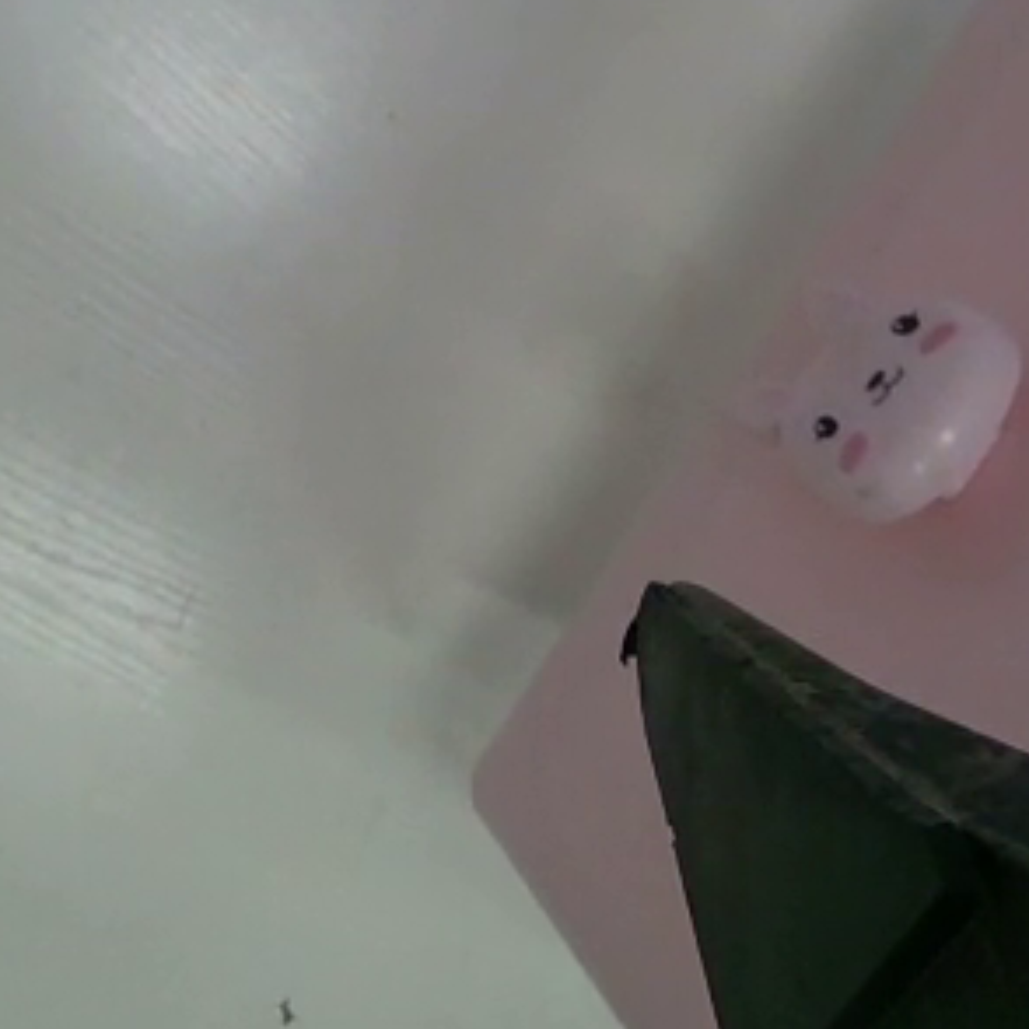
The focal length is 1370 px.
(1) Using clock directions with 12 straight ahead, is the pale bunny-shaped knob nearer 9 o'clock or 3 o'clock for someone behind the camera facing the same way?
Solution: 3 o'clock.
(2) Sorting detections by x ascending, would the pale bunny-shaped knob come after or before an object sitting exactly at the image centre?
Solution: After.
